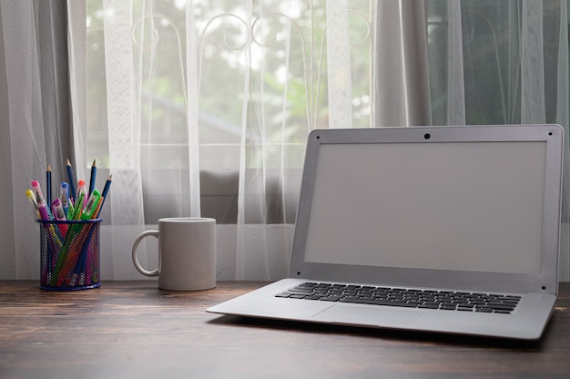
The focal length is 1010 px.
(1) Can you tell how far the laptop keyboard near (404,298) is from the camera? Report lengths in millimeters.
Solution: 1172 mm
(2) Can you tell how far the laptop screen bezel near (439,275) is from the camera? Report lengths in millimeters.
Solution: 1253 mm
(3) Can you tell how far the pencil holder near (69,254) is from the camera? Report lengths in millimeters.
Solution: 1341 mm
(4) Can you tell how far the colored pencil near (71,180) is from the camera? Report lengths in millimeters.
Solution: 1379 mm
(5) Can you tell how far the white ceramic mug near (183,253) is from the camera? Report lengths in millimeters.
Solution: 1318 mm
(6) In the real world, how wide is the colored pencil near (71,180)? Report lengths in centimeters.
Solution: 0.8 cm
